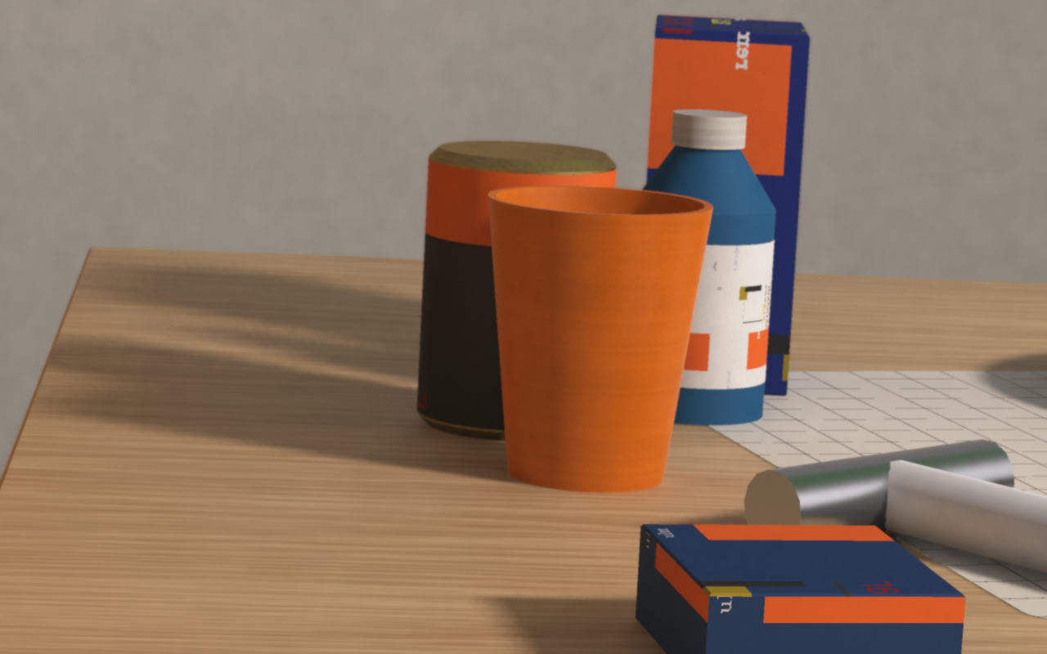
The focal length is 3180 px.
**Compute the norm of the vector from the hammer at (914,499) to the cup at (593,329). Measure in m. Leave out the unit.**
0.132

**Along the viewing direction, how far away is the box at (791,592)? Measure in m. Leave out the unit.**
0.890

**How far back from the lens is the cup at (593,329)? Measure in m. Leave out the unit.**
1.132

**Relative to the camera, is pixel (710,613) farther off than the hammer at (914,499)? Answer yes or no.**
no

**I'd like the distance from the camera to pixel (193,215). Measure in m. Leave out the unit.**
4.317

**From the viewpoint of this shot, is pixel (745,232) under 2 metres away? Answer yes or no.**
yes

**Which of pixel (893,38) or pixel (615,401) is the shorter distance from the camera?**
pixel (615,401)

